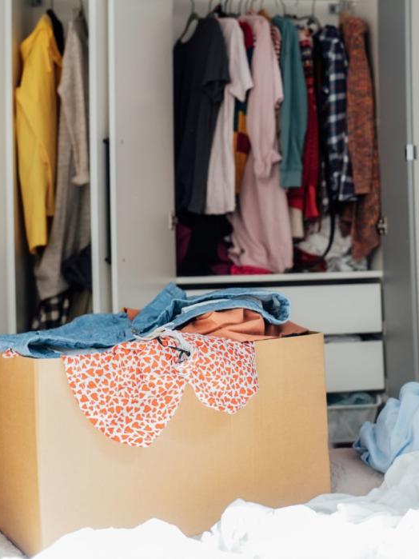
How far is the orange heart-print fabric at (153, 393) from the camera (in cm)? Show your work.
Opposite edges: (79, 406), (257, 366)
Real size ≈ 26.7 cm
Apparent size = sqrt((257 - 79)^2 + (406 - 366)^2) = 182 px
Focal length ≈ 680 px
Distance from the camera = focal length * real size / apparent size = 680 * 26.7 / 182 = 99.8 cm
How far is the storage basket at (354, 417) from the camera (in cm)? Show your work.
Opposite edges: (327, 405), (384, 405)
Real size ≈ 21.6 cm
Apparent size = 384 - 327 = 57 px
Distance from the camera = focal length * real size / apparent size = 680 * 21.6 / 57 = 257.7 cm
